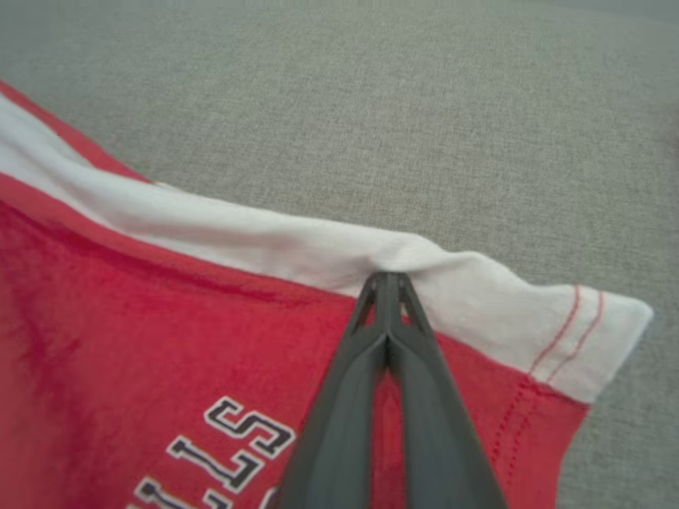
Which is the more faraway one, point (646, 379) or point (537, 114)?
point (537, 114)

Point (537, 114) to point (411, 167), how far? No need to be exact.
roughly 3in

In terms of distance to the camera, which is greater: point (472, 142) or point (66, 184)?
point (472, 142)

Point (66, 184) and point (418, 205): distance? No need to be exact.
roughly 5in

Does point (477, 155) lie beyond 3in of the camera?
yes

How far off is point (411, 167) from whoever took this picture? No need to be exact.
roughly 6in

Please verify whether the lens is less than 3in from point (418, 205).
no

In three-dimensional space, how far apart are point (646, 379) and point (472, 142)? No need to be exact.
roughly 4in

